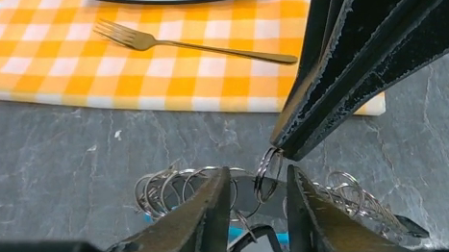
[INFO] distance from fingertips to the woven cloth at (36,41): 37.4 cm
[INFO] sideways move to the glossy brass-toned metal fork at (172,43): left: 9.2 cm
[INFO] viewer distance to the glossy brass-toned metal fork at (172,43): 38.9 cm
